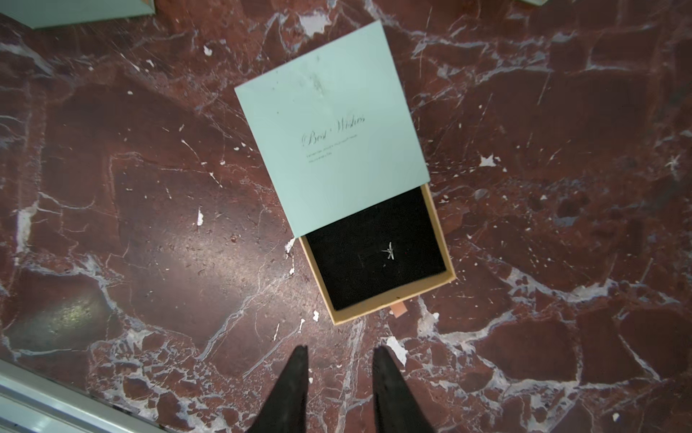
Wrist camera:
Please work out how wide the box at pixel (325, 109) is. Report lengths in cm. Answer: 9.1
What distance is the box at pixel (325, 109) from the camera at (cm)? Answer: 14.5
